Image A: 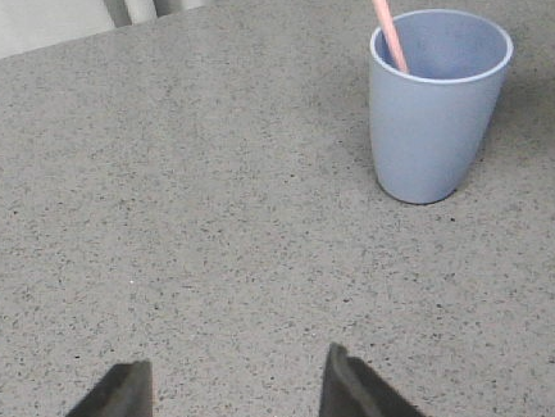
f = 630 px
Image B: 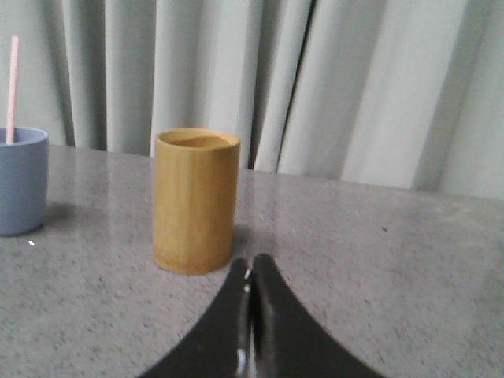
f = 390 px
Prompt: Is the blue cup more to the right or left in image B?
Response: left

